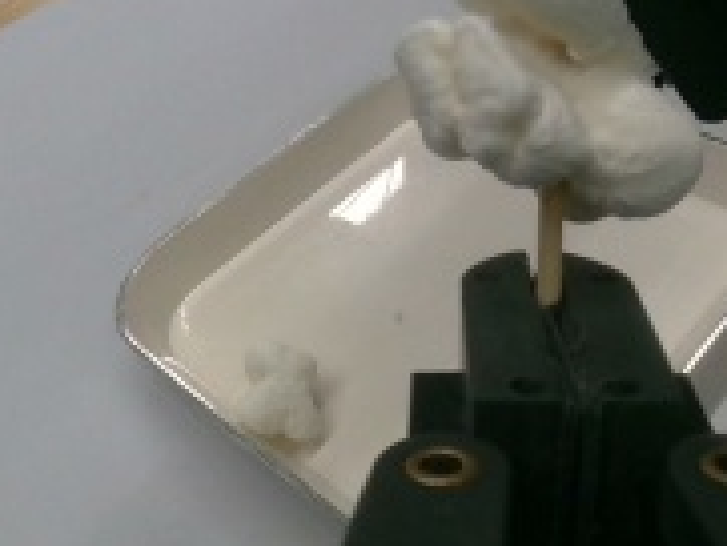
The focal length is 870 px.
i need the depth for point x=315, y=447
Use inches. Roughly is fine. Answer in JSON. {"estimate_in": 9}
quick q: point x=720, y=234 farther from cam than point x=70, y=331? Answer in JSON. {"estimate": false}
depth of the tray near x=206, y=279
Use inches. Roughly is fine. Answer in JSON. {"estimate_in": 11}
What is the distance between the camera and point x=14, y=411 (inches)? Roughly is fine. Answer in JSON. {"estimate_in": 10}
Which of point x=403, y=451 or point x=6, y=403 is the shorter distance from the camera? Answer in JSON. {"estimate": "point x=403, y=451"}
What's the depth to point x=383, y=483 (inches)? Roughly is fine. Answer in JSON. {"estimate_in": 3}
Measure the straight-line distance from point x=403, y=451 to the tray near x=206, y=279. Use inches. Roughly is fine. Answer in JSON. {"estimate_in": 8}
